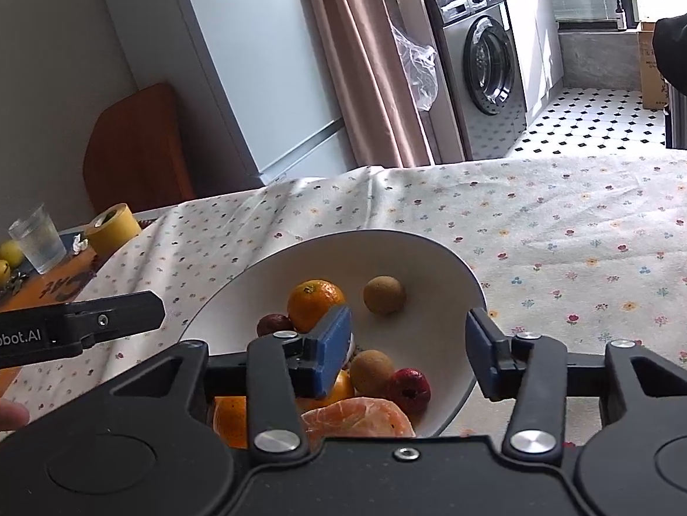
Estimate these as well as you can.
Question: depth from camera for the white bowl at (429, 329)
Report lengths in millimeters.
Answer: 254

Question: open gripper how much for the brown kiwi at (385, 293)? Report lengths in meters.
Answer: 0.029

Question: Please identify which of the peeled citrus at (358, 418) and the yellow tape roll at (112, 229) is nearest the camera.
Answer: peeled citrus

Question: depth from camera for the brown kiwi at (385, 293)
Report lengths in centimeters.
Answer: 27.8

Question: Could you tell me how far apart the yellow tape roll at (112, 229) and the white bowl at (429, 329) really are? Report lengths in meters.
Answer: 0.466

